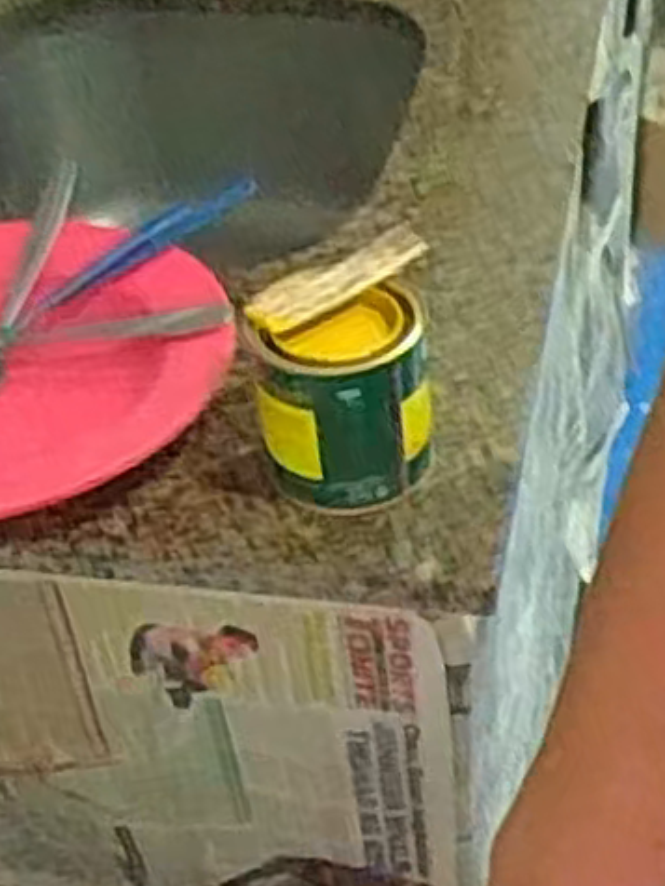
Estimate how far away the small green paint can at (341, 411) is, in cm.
53.8
